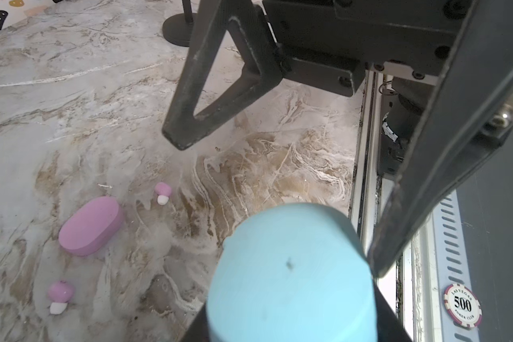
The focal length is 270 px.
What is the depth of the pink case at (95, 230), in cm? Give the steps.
Actual size: about 4.5 cm
Opposite edges: (77, 211), (106, 242)
Size in pixels = sqrt((106 - 77)^2 + (242 - 211)^2) = 42 px
Depth = focal length * actual size / size in pixels = 270 * 4.5 / 42 = 28.9 cm
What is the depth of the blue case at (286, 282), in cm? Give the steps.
Actual size: about 4.1 cm
Opposite edges: (212, 282), (373, 282)
Size in pixels = 373 - 212 = 161 px
Depth = focal length * actual size / size in pixels = 270 * 4.1 / 161 = 6.9 cm
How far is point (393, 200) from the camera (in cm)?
7.2
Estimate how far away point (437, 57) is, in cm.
11.3
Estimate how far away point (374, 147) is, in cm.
44.0
